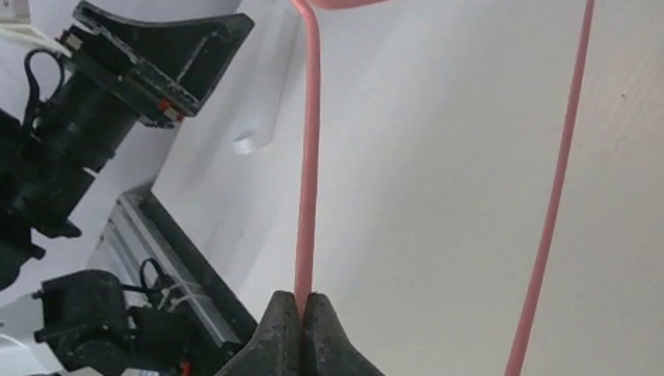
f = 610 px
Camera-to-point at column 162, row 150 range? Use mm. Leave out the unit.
861
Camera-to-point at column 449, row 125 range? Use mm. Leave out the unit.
463
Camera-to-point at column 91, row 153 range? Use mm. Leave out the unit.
429
